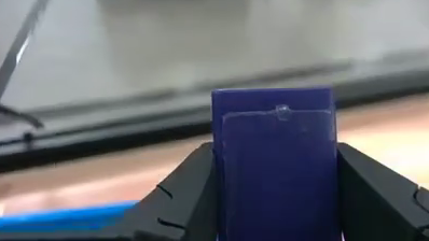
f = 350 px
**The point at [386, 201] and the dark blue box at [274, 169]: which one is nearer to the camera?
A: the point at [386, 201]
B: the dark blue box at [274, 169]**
A

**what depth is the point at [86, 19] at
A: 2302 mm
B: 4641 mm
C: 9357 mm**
A

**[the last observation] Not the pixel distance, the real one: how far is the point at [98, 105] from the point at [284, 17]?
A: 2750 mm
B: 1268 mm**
B

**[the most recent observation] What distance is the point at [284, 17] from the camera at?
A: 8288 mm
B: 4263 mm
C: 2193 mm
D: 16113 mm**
C

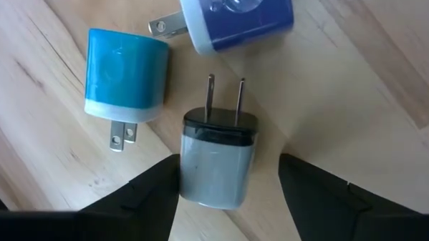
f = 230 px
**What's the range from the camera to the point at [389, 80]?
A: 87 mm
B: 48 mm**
A

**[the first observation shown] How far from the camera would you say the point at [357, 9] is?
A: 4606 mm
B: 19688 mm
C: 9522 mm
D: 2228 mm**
D

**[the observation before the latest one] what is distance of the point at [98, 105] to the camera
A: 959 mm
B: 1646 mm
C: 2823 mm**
B

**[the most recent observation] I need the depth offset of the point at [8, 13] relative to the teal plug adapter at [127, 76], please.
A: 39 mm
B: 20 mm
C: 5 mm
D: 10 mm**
A

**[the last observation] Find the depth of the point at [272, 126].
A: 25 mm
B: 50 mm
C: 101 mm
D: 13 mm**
C

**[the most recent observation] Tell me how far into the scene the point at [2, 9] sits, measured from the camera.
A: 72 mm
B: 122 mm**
B

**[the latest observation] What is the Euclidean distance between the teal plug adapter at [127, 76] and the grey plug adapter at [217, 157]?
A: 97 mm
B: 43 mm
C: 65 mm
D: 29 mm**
B

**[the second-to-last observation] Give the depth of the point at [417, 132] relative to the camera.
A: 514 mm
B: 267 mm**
B

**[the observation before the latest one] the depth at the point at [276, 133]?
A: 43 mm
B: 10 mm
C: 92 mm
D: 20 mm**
C

